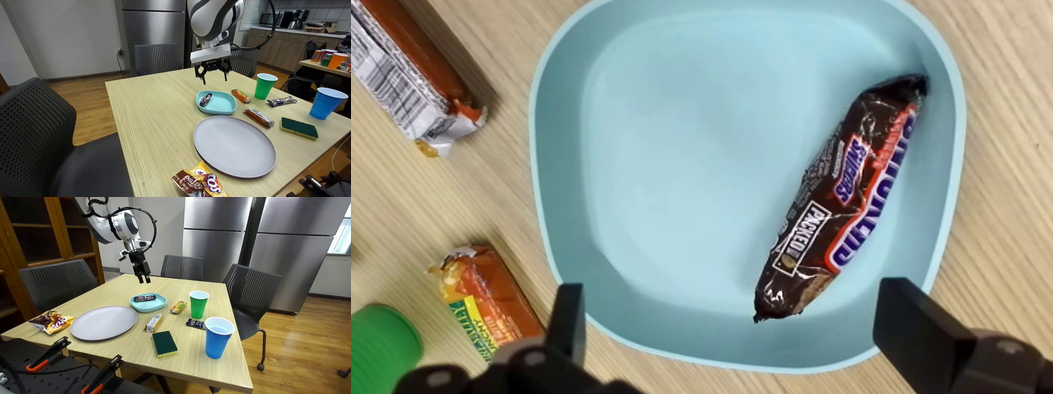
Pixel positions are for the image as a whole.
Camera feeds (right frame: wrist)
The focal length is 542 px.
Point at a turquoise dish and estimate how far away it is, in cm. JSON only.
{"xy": [684, 143], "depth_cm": 26.9}
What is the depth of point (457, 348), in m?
0.386
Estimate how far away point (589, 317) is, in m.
0.297
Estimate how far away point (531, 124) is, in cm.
25.6
